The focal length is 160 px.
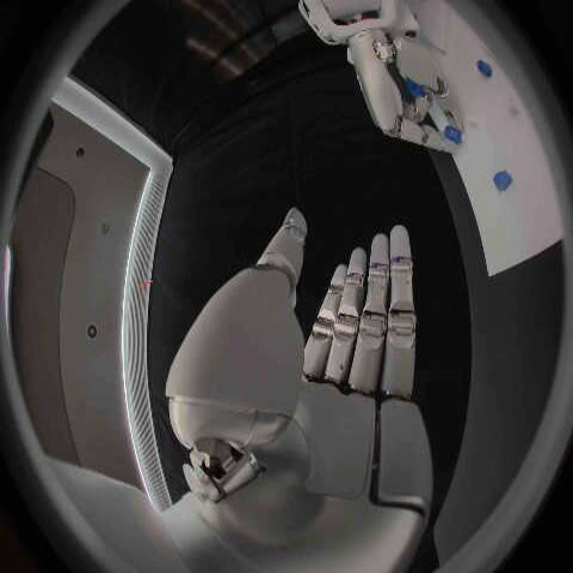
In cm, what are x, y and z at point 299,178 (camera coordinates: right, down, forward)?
(4.2, -34.8, 60.7)

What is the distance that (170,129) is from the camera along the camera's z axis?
0.821 m

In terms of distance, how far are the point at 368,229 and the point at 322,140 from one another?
41.7 cm

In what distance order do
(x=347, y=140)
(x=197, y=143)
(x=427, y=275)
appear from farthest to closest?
(x=197, y=143) > (x=347, y=140) > (x=427, y=275)

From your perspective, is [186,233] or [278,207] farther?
[186,233]

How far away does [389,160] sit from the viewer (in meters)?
0.484

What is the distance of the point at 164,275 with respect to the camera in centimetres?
79.6

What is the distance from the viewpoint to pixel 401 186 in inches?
17.81

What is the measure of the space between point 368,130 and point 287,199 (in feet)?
1.508

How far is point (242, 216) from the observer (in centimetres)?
67.2

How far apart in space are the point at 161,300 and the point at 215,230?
47.8cm

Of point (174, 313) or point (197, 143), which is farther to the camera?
point (197, 143)

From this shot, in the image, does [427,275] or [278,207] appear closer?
[427,275]

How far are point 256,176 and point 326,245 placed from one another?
0.462 metres

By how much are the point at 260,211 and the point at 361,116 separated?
619mm

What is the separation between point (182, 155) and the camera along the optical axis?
1.058 meters

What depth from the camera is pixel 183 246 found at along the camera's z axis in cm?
77.9

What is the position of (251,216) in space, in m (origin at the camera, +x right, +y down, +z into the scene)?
(-0.160, -0.232, 0.656)

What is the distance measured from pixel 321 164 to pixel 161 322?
103.3cm

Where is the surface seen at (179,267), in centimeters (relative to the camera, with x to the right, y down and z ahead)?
(-59.1, -7.0, 75.5)

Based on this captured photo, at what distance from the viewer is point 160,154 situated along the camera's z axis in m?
0.891

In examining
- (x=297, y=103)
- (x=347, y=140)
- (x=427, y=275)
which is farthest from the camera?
(x=297, y=103)

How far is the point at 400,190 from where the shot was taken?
1.487 ft
